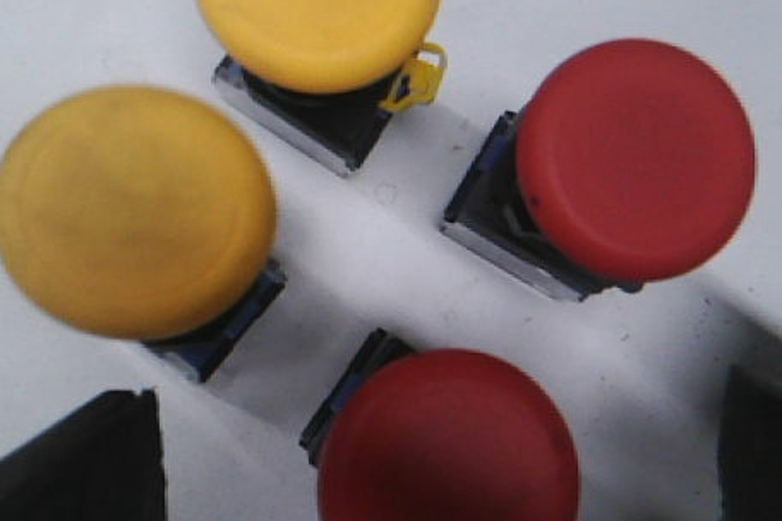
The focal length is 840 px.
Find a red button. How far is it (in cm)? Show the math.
Pixel: (448, 487)
Edges: (319, 486), (578, 486)
Size in the image = 578 - 319 = 259 px
Real size ≈ 3.8 cm
Distance from the camera = focal length · real size / size in the image = 840 · 3.8 / 259 = 12.3 cm
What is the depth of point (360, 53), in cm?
12.8
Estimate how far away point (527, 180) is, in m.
0.13
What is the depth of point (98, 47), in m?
0.20
